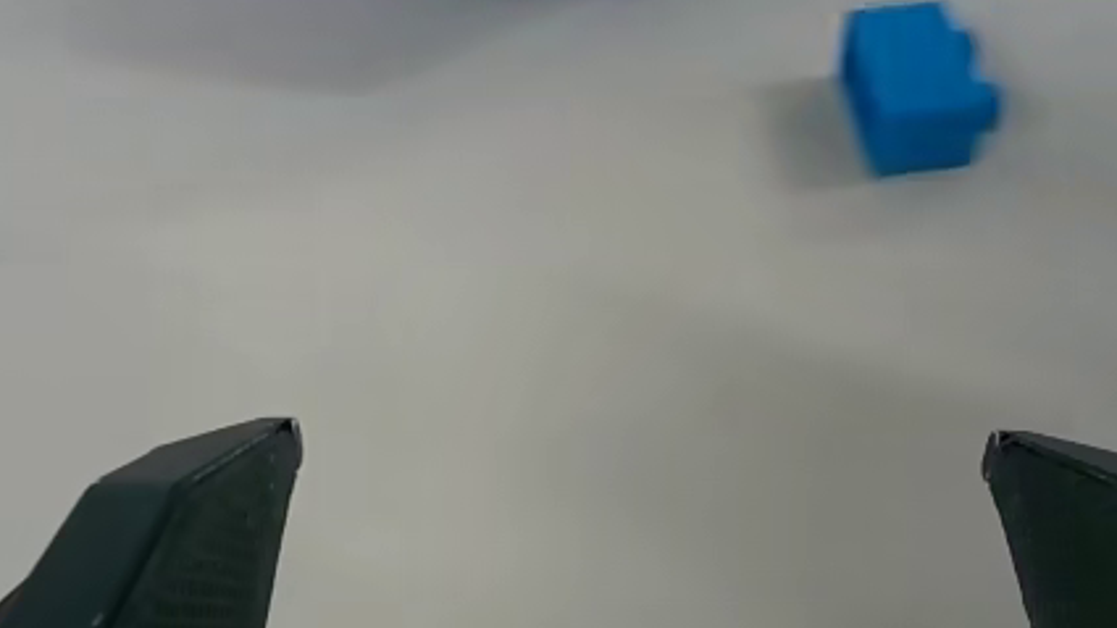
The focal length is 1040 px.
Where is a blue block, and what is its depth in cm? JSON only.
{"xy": [918, 88], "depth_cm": 18.9}
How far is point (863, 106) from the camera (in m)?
0.195
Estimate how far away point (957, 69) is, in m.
0.189
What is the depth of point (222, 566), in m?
0.080
